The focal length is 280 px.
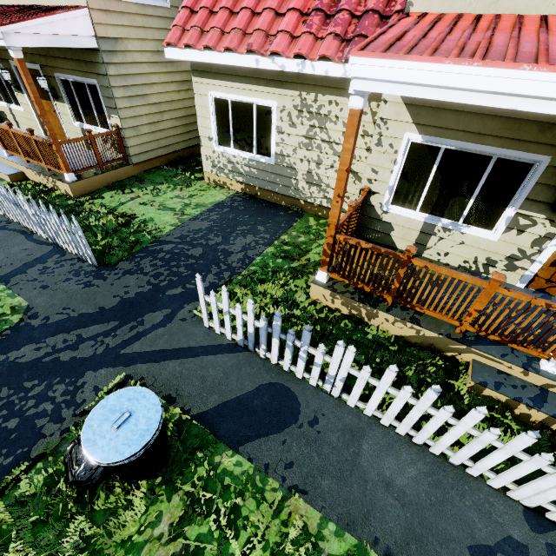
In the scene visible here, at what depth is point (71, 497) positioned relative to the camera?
280 cm

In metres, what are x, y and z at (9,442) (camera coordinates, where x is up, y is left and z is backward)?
(-1.90, 3.10, -3.21)

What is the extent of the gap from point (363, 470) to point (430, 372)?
1.70 m

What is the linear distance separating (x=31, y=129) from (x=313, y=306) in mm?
8576

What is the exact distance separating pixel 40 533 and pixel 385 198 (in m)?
6.40

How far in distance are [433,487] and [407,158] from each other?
478 cm

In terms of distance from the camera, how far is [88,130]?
741 centimetres

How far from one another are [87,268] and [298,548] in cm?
563

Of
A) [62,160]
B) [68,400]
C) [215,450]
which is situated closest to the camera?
[215,450]

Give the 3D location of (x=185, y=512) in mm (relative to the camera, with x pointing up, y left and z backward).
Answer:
(-2371, 933, -2805)

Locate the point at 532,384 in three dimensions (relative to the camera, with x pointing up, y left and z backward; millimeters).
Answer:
(-1433, -3422, -3744)

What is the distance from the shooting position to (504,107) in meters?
2.48

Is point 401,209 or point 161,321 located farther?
point 401,209

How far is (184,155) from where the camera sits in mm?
10320

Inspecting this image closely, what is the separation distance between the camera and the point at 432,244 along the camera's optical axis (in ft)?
17.6

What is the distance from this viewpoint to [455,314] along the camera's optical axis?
173 inches

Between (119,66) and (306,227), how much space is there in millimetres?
6573

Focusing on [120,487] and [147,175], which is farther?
[147,175]

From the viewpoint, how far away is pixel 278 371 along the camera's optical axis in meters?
4.02

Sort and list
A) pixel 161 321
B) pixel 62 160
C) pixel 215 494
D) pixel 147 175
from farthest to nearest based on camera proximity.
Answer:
pixel 147 175 → pixel 62 160 → pixel 161 321 → pixel 215 494

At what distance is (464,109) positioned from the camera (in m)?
4.09

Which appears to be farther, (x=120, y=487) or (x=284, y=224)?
(x=284, y=224)

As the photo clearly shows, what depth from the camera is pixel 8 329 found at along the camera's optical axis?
14.3 feet
